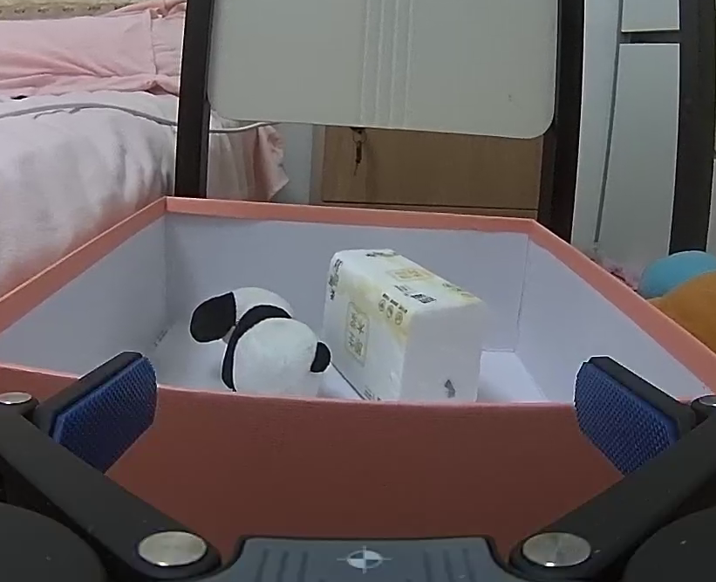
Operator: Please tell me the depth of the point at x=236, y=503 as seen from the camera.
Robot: The distance from the camera to the point at x=236, y=503 is 20.1 cm.
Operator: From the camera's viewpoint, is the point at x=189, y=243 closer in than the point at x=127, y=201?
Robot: No
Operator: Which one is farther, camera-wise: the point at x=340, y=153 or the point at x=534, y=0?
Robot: Of the point at x=340, y=153 and the point at x=534, y=0, the more remote from the camera is the point at x=340, y=153.
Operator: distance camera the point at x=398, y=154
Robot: In camera coordinates, the point at x=398, y=154 has a depth of 93.7 cm.
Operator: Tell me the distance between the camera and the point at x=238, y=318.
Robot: The camera depth at the point at x=238, y=318 is 42.0 cm.
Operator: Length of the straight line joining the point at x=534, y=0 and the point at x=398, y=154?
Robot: The distance from the point at x=534, y=0 to the point at x=398, y=154 is 45.6 cm.
